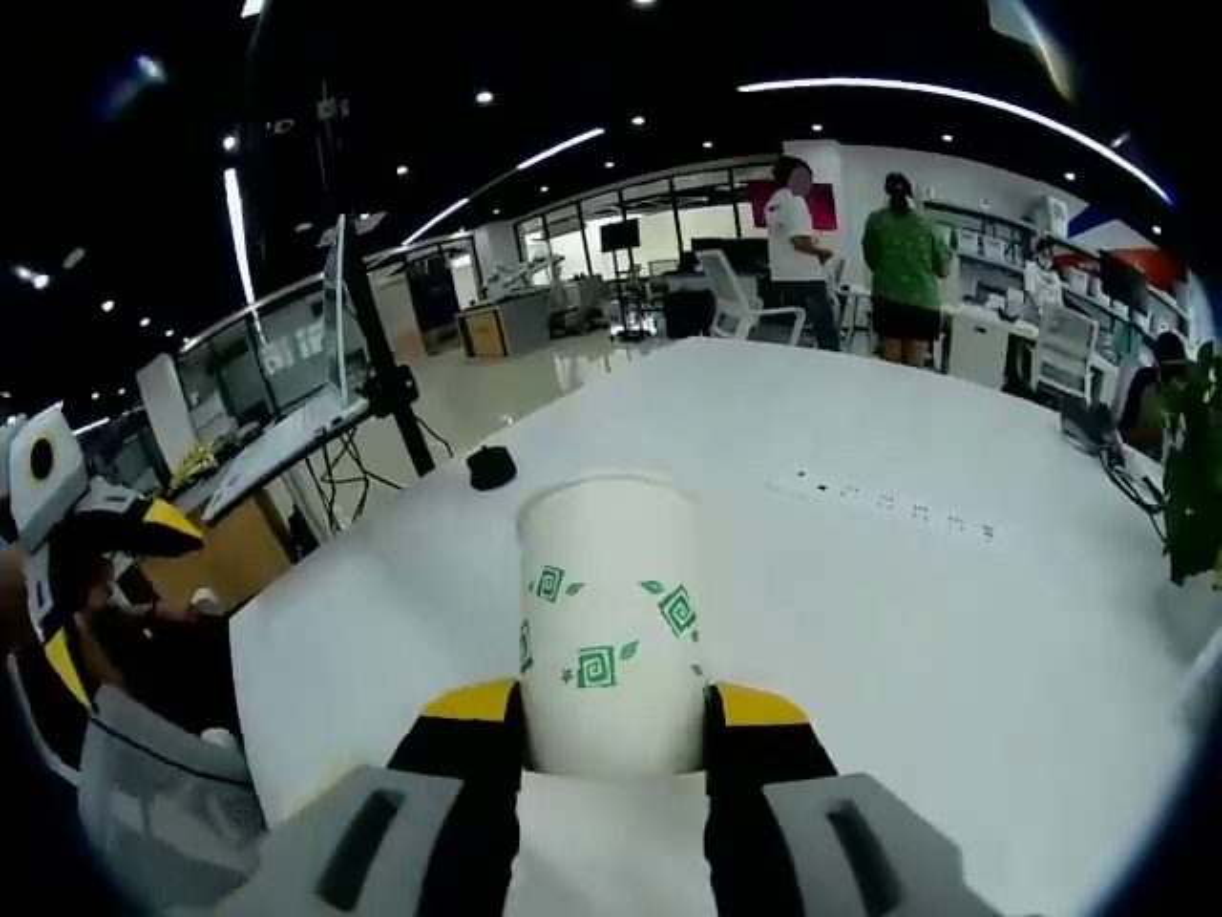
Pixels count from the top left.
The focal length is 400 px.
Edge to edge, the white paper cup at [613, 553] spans 4.9 cm.
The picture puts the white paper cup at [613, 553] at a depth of 10.3 cm.
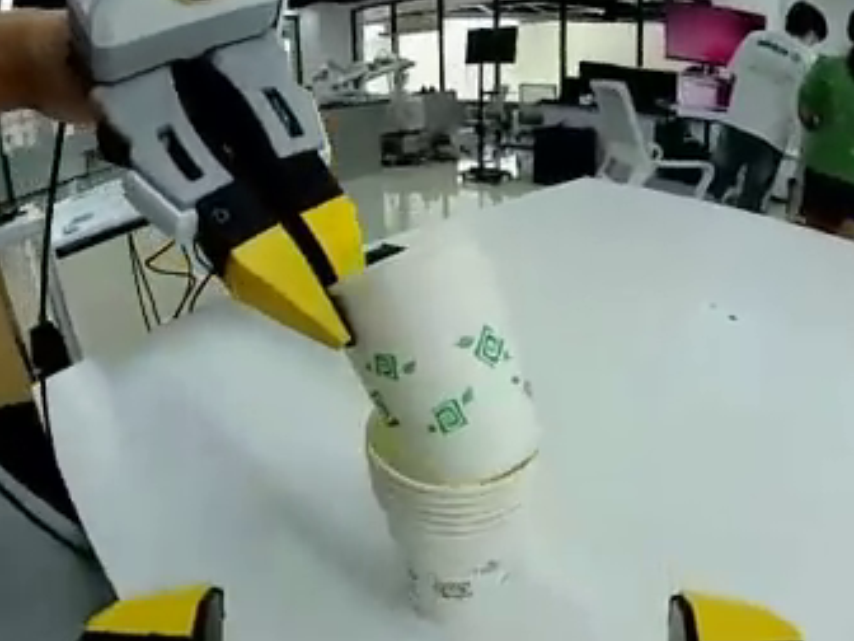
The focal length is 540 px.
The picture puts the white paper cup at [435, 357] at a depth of 17.9 cm.
